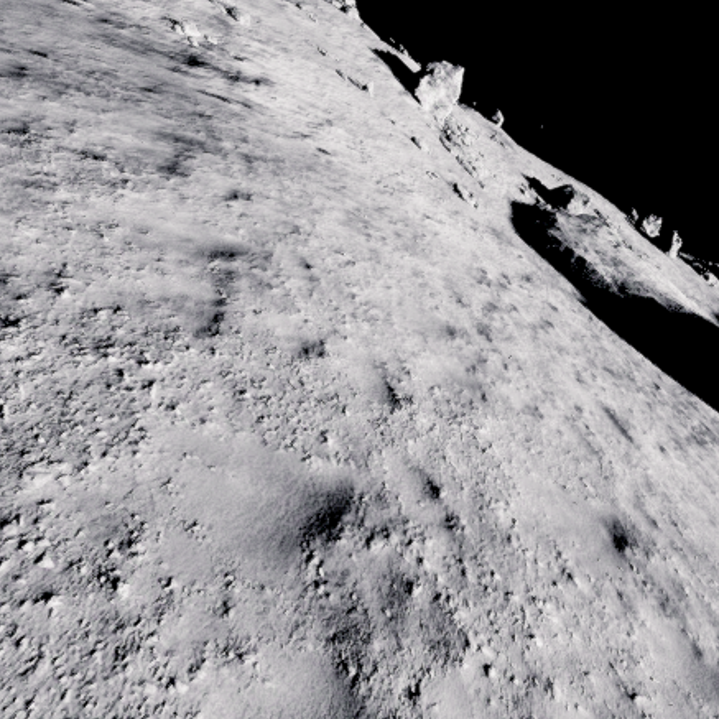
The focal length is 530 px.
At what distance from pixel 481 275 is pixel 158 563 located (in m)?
13.8

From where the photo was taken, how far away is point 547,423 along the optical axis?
8.26m

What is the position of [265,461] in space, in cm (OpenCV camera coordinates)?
(-76, 82, 408)

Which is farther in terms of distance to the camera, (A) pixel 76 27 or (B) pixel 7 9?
(A) pixel 76 27

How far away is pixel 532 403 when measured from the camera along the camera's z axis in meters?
8.63

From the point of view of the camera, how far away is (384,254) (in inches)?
431

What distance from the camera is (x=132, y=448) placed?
3487 millimetres

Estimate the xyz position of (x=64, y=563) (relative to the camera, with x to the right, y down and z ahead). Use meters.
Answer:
(-1.58, 1.10, 2.59)

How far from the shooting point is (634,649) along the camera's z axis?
15.2 feet

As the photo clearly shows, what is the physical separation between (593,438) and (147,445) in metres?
7.51

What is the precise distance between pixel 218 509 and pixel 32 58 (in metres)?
9.68

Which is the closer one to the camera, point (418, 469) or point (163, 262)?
point (418, 469)

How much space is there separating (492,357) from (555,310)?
11.3 metres

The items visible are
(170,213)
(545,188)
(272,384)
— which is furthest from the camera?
(545,188)

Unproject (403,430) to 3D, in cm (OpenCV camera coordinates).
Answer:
(44, 76, 557)

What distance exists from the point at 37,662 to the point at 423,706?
2137 millimetres

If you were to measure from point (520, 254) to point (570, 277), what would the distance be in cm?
505

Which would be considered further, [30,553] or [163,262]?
[163,262]

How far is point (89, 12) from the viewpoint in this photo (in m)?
15.0

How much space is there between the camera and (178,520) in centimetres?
319

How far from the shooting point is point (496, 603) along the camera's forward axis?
13.5ft

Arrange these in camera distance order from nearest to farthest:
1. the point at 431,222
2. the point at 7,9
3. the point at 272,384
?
the point at 272,384 < the point at 7,9 < the point at 431,222

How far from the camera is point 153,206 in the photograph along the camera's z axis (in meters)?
6.78
